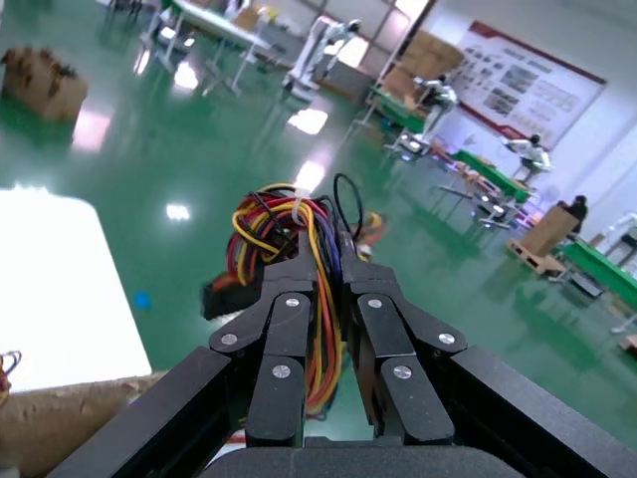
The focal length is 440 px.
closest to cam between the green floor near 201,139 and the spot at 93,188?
It looks like the spot at 93,188 is nearer.
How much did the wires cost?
I can't tell the price of the wires from the photo.
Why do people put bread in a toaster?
They do it to make the bread warm, brown and crisp.
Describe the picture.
A black gripper holds a bundle of colourful wires above a shiny green floor, with a white surface on the left and tables, boxes and robot-like machines in the background.
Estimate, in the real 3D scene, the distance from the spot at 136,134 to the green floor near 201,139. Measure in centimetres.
It's about 62cm.
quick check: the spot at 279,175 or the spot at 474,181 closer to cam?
The spot at 279,175, I think.
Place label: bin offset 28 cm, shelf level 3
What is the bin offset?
28 cm
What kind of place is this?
It looks like a large indoor workshop or lab with a shiny green floor.
